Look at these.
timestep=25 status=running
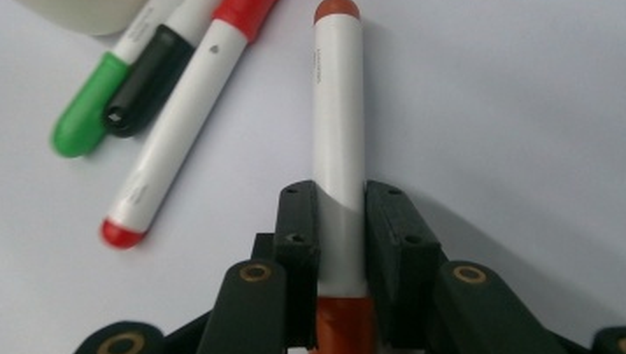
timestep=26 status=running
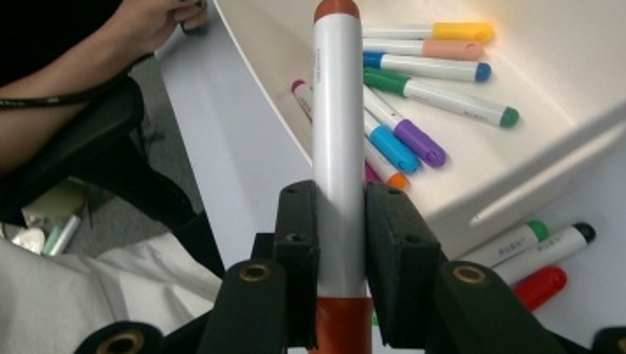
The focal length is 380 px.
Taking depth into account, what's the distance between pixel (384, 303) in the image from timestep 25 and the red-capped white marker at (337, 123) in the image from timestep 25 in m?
0.04
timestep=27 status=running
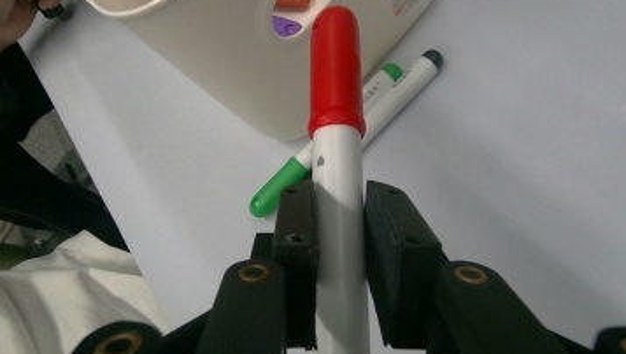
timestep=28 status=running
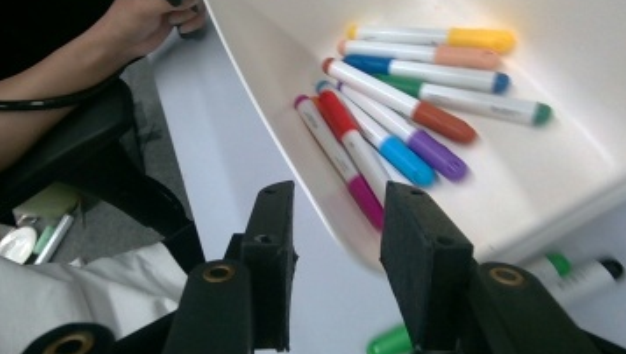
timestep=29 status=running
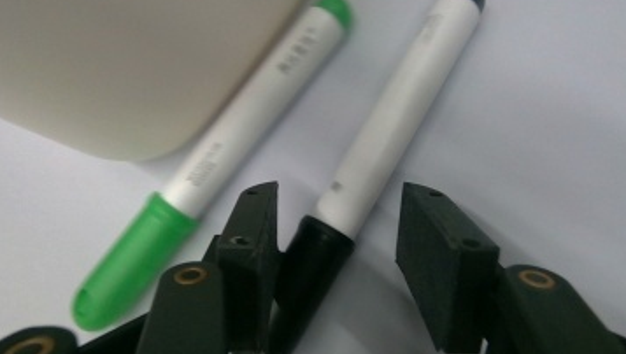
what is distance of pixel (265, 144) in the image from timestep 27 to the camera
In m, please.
0.28
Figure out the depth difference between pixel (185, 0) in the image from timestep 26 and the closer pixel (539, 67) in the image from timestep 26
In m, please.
0.08
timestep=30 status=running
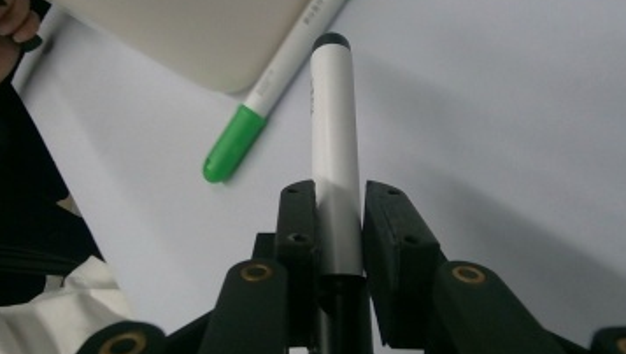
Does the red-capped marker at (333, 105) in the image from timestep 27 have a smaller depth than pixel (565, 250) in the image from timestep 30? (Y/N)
Y.
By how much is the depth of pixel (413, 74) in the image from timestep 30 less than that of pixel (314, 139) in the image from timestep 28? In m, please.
0.13
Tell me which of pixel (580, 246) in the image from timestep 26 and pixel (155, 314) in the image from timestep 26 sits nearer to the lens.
pixel (580, 246) in the image from timestep 26
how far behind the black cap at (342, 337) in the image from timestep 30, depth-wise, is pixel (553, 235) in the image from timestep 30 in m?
0.05
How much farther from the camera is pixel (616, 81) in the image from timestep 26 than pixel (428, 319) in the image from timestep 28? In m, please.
0.17
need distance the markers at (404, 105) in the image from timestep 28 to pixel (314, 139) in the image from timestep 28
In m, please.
0.07
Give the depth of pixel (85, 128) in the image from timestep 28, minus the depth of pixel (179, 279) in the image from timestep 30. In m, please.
0.18
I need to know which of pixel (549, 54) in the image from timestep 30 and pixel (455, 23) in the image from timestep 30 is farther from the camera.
pixel (455, 23) in the image from timestep 30
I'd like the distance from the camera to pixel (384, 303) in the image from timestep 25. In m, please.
0.08
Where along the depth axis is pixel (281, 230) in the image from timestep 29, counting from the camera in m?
0.12
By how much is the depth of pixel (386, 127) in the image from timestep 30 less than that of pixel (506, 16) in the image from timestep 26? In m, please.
0.13
